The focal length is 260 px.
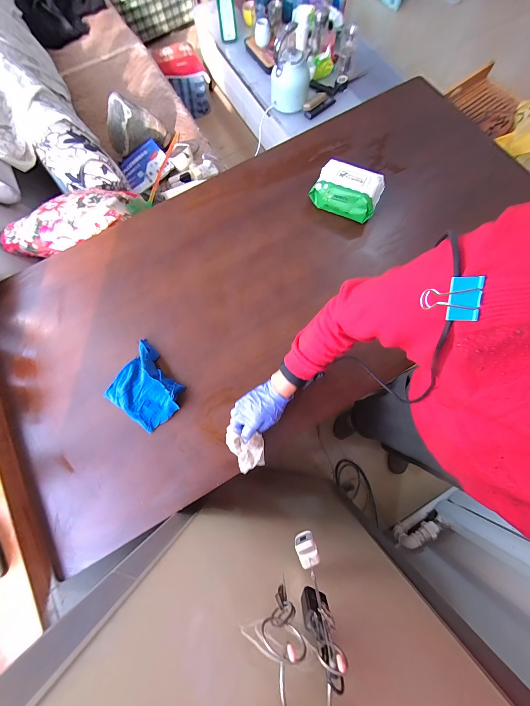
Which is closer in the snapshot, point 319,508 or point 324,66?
point 319,508

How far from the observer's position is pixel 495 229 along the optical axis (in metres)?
0.191

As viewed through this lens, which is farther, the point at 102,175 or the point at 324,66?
the point at 324,66

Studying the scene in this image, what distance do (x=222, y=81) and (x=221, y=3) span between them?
0.554 metres

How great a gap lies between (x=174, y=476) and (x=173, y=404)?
0.528ft

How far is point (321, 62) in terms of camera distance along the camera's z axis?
134.2 centimetres

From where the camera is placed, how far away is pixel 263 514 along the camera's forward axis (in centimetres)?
63.6

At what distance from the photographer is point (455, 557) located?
0.860 meters

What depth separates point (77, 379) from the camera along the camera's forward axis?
2.108 ft

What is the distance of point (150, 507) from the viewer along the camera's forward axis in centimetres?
57.3

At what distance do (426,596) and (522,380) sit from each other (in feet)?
1.392

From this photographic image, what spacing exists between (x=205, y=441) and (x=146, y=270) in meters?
0.485

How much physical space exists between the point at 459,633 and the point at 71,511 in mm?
734

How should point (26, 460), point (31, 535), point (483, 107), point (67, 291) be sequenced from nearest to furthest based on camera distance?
point (31, 535) < point (26, 460) < point (67, 291) < point (483, 107)

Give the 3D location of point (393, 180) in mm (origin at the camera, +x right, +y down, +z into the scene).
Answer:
(383, -516, 772)

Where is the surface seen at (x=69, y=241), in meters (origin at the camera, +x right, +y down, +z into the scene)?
(-0.596, -0.341, 0.790)

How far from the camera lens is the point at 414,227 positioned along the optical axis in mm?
743

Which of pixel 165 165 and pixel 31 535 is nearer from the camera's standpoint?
pixel 31 535

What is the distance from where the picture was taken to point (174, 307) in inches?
26.91

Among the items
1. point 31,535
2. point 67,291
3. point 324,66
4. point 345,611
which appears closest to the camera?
point 345,611

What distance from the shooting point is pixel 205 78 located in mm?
1685

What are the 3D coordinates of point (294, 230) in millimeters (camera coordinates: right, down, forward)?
(86, -355, 748)

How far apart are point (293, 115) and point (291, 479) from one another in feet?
5.713
